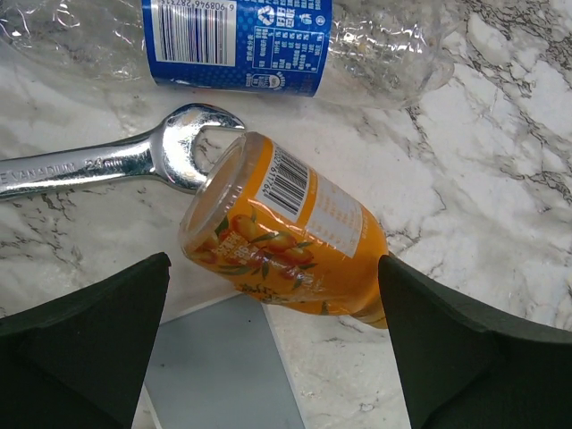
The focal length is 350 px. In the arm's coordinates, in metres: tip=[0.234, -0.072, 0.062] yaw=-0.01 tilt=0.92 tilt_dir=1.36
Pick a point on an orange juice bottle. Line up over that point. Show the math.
Orange juice bottle: at (266, 223)
Where the gripper would land: (273, 263)
Offset right in the image ≈ -0.006 m
Offset up in the image ≈ 0.016 m
Image right, in the arm's axes = (cos(yaw), sin(yaw)) = (cos(-0.01), sin(-0.01)) = (1.000, -0.010)
Image up, in the arm's axes = (-sin(yaw), cos(yaw)) = (0.010, 1.000)
Move = offset right × image right + offset up × image up = -0.006 × (1.000, -0.010) + 0.016 × (0.010, 1.000) = (-0.006, 0.016) m
New position = tip + move = (0.234, -0.072) + (-0.006, 0.016) = (0.228, -0.056) m
Distance to move = √((-0.006)² + 0.016²) = 0.017 m
Lined up before moving (within 0.02 m)? 0.017 < 0.02, so yes
